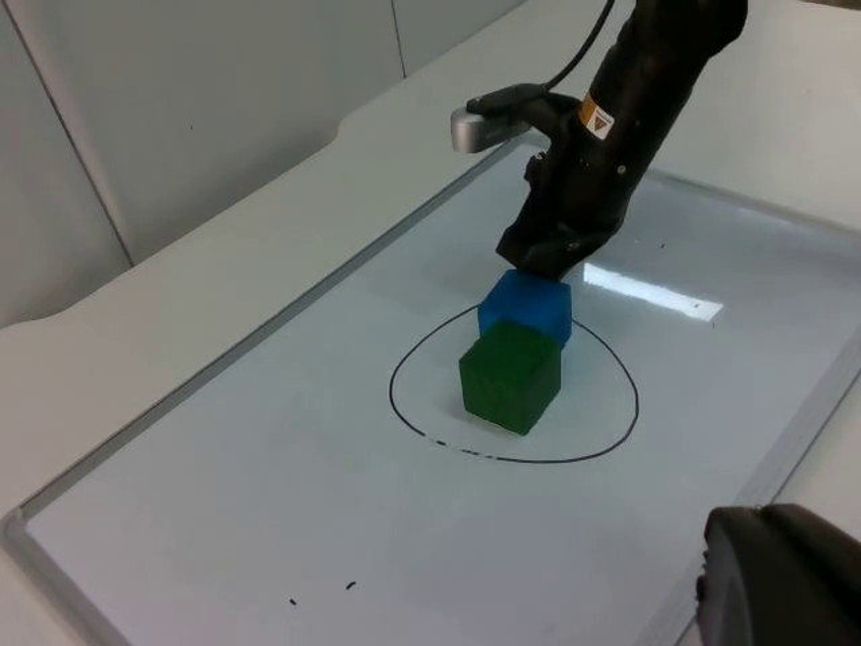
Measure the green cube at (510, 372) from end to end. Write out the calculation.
True size ~ 6.8 cm
Opposite edges: (487, 420), (532, 329)
Apparent size = sqrt((532 - 487)**2 + (420 - 329)**2) = 102 px
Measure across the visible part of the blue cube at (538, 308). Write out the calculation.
True size ~ 6.2 cm
Opposite edges: (485, 300), (571, 313)
Apparent size = sqrt((571 - 485)**2 + (313 - 300)**2) = 87 px
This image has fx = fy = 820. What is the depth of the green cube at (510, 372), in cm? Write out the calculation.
Depth = focal length * true size / apparent size = 820 * 6.8 / 102 = 54.7 cm
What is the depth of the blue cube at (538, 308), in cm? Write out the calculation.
Depth = focal length * true size / apparent size = 820 * 6.2 / 87 = 58.4 cm
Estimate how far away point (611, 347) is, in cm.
59.4
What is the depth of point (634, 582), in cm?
45.9
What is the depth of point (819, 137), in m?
0.763
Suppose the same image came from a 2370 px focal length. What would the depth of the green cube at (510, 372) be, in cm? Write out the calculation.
Depth = focal length * true size / apparent size = 2370 * 6.8 / 102 = 158.0 cm
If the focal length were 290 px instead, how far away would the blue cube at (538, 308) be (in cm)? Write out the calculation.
Depth = focal length * true size / apparent size = 290 * 6.2 / 87 = 20.7 cm
